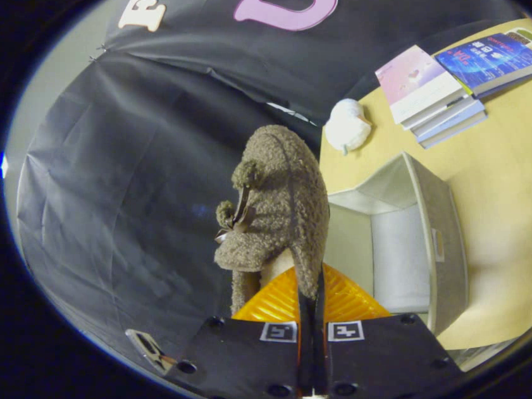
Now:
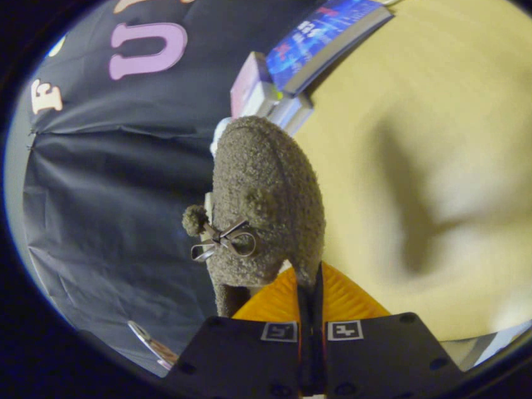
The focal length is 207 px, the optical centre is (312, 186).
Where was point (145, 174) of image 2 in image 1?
[220, 129]
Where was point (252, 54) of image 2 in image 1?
[417, 48]
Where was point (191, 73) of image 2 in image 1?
[318, 45]
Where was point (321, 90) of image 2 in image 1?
[494, 103]
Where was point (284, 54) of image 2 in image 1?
[464, 59]
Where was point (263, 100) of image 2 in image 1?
[457, 88]
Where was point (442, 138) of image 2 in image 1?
out of view
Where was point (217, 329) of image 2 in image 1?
on the gripper
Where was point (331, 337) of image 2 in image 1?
on the gripper
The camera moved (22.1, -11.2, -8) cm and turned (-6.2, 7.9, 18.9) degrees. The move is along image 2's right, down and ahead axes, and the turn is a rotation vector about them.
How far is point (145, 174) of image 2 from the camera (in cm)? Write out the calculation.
Same point in image 1: (220, 129)
Lens distortion: too large to triangulate
Estimated depth ≈ 67.4 cm
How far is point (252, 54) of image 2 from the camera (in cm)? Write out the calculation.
Same point in image 1: (417, 48)
Lens distortion: too large to triangulate
Estimated depth ≈ 40.5 cm
